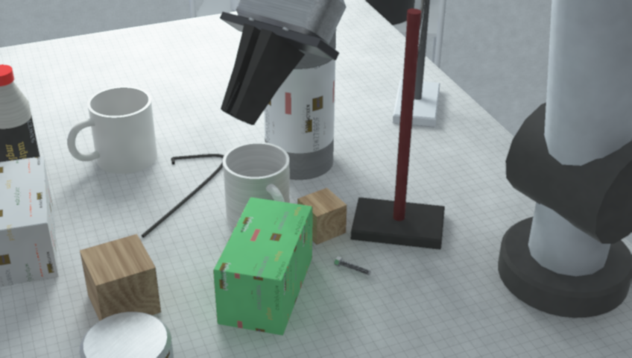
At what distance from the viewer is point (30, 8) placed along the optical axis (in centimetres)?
302.7

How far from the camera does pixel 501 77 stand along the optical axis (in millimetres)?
2644

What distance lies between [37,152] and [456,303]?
53.3 centimetres

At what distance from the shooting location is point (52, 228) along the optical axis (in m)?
0.980

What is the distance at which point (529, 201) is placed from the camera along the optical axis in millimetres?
1078

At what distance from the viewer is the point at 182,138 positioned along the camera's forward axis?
1191mm

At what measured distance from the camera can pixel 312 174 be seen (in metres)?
1.112

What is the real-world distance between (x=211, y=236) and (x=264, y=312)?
0.567 feet

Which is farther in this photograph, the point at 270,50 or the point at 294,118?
the point at 294,118

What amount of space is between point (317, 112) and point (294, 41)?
20.11 inches

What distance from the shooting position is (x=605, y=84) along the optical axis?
2.535 ft

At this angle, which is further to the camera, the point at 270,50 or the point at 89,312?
the point at 89,312

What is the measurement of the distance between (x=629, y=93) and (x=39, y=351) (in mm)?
604

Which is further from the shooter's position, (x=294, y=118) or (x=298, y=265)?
(x=294, y=118)

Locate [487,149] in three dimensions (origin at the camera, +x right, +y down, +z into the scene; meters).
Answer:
(0.227, -0.039, 1.174)

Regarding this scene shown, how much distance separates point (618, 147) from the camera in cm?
82.2

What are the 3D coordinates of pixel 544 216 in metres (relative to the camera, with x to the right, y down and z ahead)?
(0.231, 0.038, 0.900)
